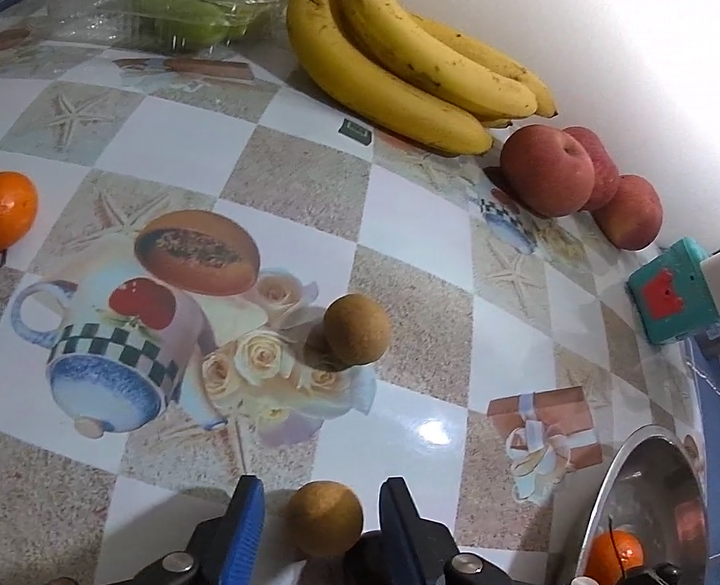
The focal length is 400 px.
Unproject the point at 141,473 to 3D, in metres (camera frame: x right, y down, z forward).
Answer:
(-0.071, 0.056, 0.107)

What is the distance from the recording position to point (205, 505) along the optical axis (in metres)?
0.111

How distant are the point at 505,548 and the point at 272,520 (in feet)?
0.361

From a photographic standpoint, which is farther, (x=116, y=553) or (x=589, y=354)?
(x=589, y=354)

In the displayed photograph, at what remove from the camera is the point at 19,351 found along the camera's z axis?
106 millimetres

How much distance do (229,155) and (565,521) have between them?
25.7 centimetres

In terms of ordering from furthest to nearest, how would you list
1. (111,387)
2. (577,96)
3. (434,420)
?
(577,96) → (434,420) → (111,387)

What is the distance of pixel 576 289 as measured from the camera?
26.7 centimetres

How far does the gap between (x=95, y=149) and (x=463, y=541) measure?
24.9 centimetres

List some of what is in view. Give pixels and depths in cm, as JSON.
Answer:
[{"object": "brown round fruit", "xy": [326, 519], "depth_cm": 10.5}]

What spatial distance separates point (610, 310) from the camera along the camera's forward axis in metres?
0.284

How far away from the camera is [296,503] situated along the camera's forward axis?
110mm

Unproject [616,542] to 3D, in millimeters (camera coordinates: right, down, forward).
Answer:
(136, 115, 144)

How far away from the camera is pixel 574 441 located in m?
0.197

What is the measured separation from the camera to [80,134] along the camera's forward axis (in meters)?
0.160

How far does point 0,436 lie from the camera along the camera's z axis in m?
0.089

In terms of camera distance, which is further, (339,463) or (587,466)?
(587,466)

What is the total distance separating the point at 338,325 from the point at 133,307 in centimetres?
7.8
